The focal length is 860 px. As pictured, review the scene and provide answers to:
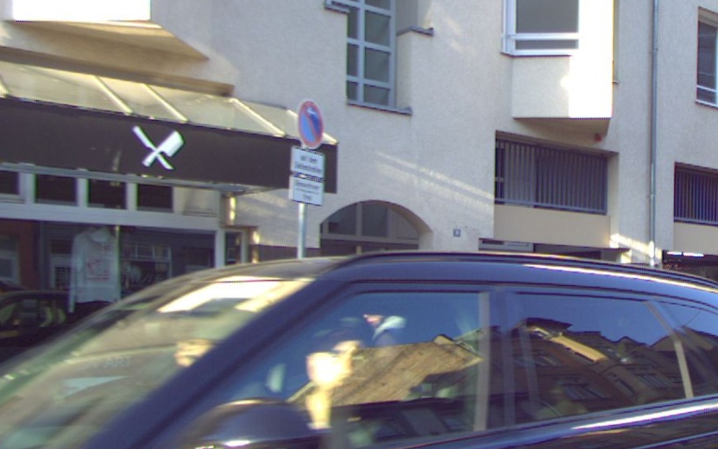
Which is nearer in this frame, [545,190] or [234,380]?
[234,380]

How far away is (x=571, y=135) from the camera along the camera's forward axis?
509 inches

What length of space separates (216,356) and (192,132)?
5.84m

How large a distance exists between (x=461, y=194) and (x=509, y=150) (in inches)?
71.4

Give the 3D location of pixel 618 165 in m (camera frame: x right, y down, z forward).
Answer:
(4.20, -0.93, 13.53)

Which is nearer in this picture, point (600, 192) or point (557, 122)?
point (557, 122)

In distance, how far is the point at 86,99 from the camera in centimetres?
950

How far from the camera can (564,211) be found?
42.7 feet

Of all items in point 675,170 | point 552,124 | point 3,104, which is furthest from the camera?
point 675,170

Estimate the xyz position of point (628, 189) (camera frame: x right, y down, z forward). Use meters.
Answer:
(4.38, -0.57, 13.55)

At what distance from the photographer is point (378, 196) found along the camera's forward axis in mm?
11127

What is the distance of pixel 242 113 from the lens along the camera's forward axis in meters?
10.1

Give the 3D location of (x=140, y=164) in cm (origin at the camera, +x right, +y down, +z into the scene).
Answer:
(-194, -50, 823)

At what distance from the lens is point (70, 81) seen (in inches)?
363

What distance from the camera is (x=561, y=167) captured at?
610 inches

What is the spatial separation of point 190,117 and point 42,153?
8.37 feet

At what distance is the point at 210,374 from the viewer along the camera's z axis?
9.60ft

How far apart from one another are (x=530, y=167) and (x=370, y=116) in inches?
169

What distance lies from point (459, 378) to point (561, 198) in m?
12.0

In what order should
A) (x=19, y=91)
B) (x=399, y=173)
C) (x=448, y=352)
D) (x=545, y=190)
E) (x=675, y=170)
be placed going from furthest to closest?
(x=675, y=170) → (x=545, y=190) → (x=399, y=173) → (x=19, y=91) → (x=448, y=352)

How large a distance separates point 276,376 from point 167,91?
6.58 metres

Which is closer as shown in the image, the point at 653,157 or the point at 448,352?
the point at 448,352

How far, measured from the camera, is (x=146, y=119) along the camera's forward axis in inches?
327
